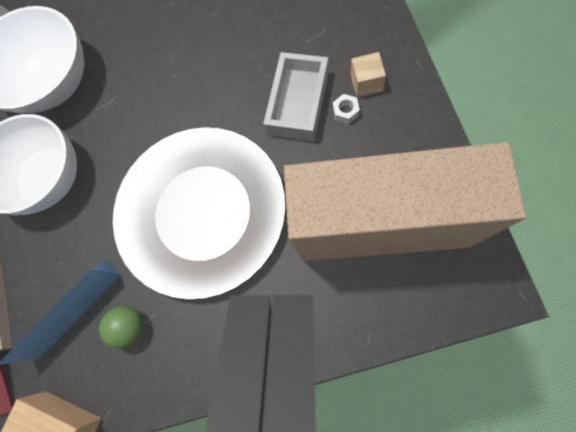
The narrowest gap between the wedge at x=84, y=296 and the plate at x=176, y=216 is 1.7 centimeters.
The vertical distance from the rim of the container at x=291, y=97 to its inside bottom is 2.0 centimeters.
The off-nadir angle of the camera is 16 deg.
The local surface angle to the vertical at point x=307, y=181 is 90 deg.
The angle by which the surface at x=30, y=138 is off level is 58 deg.
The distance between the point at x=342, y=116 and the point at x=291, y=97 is 6.5 centimeters.
